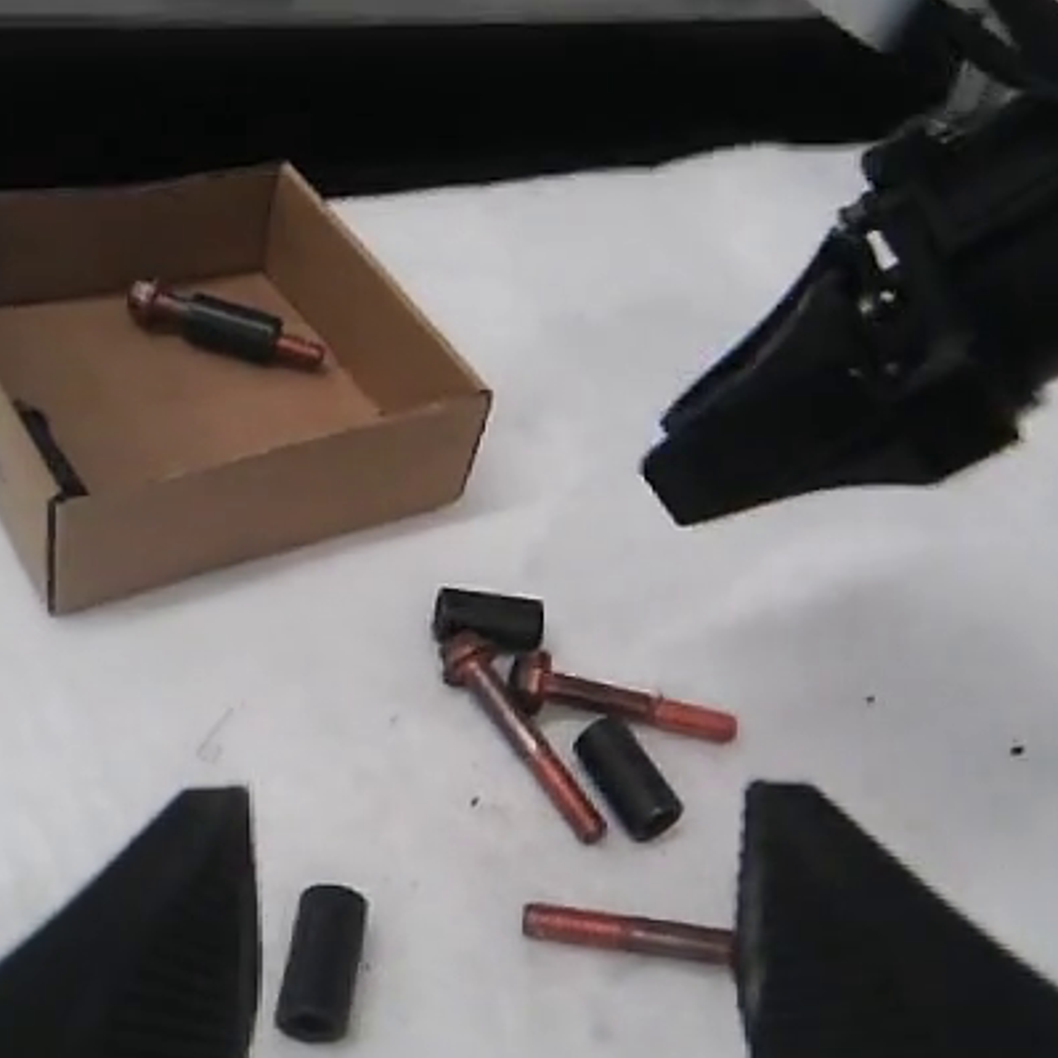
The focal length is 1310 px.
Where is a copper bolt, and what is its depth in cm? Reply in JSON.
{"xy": [465, 653], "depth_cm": 39.5}
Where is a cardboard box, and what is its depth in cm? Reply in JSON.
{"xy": [234, 475], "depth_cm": 38.0}
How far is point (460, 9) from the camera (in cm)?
63.0
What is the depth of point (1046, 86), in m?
0.265
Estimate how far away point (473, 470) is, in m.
0.476
